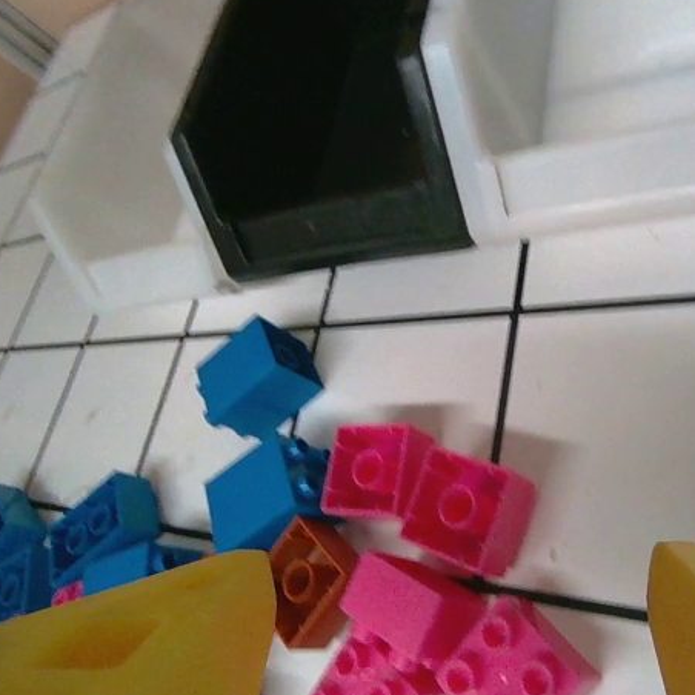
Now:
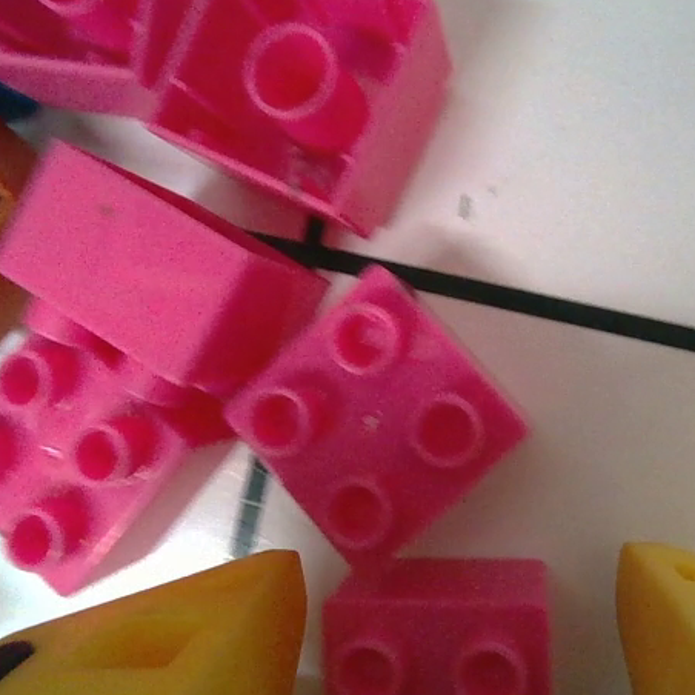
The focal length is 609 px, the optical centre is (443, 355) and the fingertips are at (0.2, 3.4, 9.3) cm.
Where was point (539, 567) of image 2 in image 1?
out of view
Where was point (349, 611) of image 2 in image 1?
out of view
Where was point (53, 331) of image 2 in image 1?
[362, 637]
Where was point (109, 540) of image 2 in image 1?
out of view
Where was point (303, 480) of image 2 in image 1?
out of view
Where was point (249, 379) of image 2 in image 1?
[446, 658]
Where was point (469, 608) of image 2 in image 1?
out of view
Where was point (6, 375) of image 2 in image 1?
[339, 661]
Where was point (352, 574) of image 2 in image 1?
out of view
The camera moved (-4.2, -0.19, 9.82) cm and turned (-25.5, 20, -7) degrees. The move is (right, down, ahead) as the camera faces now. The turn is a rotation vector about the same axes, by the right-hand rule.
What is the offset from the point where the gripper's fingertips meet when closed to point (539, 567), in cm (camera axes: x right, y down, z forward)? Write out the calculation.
Match in image 1: out of view, so can't triangulate
Depth by eye ≈ 9.5 cm
Right of the camera = (x - centre x) * depth / focal length = (539 - 443) * 9.5 / 609 = 1.5 cm
Down from the camera = (y - centre y) * depth / focal length = (567 - 355) * 9.5 / 609 = 3.3 cm
Offset = (right, down, depth) - fingertips = (1.5, 3.3, 9.5) - (0.2, 3.4, 9.3) = (1.3, -0.1, 0.2) cm
Between the fingers? yes
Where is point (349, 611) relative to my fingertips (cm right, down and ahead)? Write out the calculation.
Match in image 1: out of view, so can't triangulate
Depth by eye ≈ 8.1 cm
Right of the camera = (x - centre x) * depth / focal length = (349 - 443) * 8.1 / 609 = -1.3 cm
Down from the camera = (y - centre y) * depth / focal length = (611 - 355) * 8.1 / 609 = 3.4 cm
Offset = (right, down, depth) - fingertips = (-1.3, 3.4, 8.1) - (0.2, 3.4, 9.3) = (-1.5, 0.0, -1.2) cm
Between the fingers? yes
